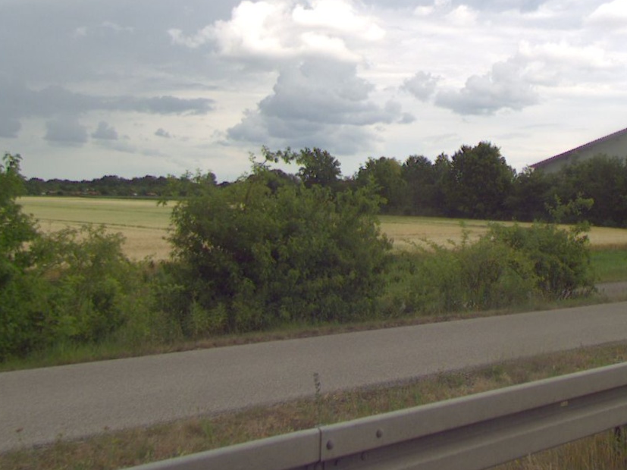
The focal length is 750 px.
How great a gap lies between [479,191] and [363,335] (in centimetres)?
6512

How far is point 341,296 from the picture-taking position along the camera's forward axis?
1097 centimetres

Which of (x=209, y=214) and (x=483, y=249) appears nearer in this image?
(x=209, y=214)

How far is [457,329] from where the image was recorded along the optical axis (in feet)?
32.6

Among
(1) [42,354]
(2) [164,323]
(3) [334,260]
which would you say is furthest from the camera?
(3) [334,260]

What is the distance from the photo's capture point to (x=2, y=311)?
8.86 meters

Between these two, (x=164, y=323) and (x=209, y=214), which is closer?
(x=164, y=323)

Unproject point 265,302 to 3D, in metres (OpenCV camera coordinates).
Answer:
(-0.65, 0.93, 10.75)

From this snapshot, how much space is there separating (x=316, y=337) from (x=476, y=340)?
6.40 feet

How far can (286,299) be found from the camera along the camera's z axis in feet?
33.9

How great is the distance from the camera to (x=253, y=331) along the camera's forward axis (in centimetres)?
971

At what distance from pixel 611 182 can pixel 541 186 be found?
804 cm

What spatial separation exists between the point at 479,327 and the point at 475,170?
65.5 meters

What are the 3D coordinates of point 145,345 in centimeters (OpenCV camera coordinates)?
(-190, 121, 880)

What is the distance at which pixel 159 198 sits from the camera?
11.1m

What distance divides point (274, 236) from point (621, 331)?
4.95 m

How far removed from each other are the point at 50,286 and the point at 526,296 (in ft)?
28.9

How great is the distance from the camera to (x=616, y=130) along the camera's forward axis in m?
74.7

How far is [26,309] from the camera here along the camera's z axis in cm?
882

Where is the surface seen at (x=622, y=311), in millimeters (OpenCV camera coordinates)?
(5069, 1201, 12001)

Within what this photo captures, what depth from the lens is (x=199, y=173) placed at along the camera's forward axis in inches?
438

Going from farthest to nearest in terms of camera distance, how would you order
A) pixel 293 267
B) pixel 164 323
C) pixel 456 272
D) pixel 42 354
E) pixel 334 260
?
pixel 456 272, pixel 334 260, pixel 293 267, pixel 164 323, pixel 42 354

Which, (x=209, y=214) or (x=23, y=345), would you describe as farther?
(x=209, y=214)
